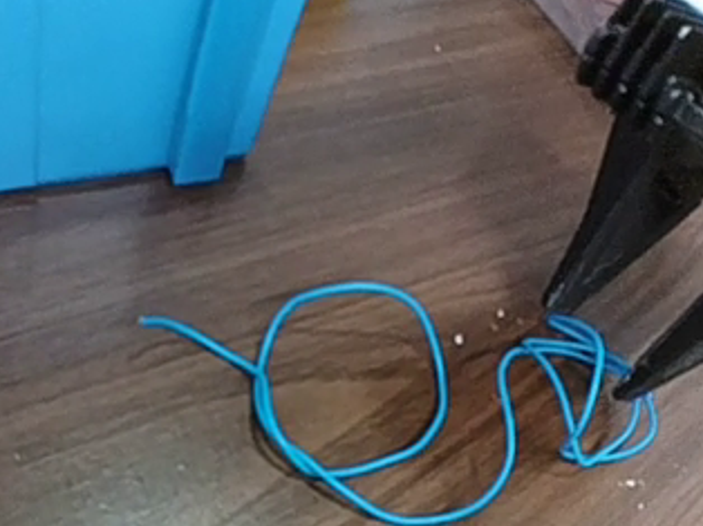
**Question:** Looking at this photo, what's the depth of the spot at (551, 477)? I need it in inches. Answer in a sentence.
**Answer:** The z-distance from the camera to the spot at (551, 477) is 8.7 inches.

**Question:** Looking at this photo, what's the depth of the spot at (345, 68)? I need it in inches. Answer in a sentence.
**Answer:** The z-distance from the camera to the spot at (345, 68) is 12.3 inches.

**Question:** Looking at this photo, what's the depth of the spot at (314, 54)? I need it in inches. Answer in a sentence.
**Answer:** The z-distance from the camera to the spot at (314, 54) is 12.2 inches.

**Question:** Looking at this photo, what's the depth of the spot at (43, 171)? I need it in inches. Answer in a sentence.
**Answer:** The z-distance from the camera to the spot at (43, 171) is 8.6 inches.

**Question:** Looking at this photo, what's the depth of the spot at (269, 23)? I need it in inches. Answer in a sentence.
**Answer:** The z-distance from the camera to the spot at (269, 23) is 8.2 inches.

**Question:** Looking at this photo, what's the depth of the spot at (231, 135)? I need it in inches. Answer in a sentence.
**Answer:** The z-distance from the camera to the spot at (231, 135) is 9.1 inches.

